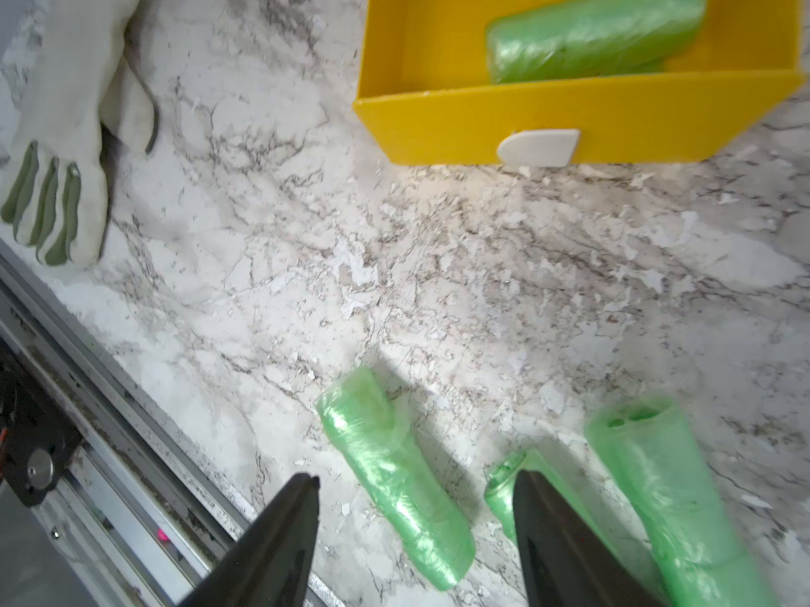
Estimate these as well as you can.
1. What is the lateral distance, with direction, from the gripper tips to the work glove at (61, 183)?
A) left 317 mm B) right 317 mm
A
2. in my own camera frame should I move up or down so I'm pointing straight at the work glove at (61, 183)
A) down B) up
B
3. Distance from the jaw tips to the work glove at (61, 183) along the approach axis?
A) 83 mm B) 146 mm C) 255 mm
C
